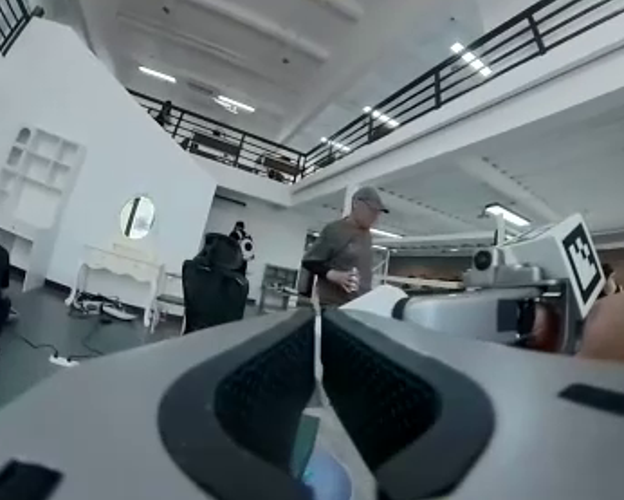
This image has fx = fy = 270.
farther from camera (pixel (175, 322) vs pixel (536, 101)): Pixel (175, 322)
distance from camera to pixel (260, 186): 5.57 m
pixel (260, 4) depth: 4.19 m
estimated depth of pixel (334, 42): 5.02 m
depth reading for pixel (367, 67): 4.27 m
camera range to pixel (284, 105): 7.62 m
